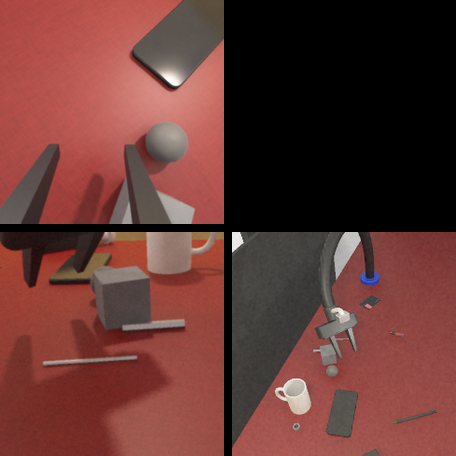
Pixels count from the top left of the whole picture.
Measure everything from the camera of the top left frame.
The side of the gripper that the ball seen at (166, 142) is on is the right.
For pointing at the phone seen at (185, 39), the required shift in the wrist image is up.
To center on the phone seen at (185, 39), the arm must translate right.
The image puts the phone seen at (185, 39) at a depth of 8.8 inches.
